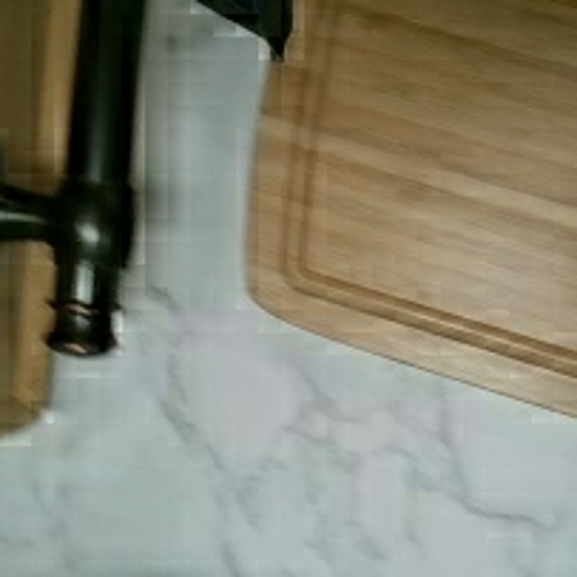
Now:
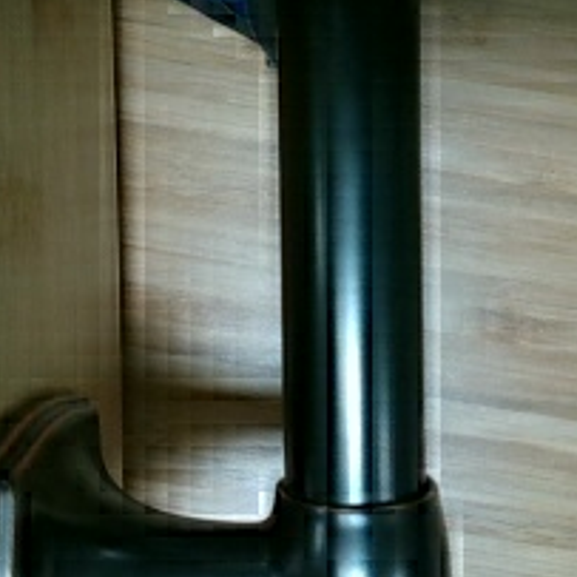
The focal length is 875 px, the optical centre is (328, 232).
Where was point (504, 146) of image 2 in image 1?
out of view
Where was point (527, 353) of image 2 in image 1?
out of view
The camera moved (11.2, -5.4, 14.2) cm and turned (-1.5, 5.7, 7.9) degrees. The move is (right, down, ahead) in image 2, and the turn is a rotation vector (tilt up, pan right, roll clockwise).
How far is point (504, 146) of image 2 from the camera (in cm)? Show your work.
In image 1: out of view, so can't triangulate
Depth ≈ 20.2 cm
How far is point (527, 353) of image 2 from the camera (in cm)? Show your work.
In image 1: out of view, so can't triangulate
Depth ≈ 20.4 cm
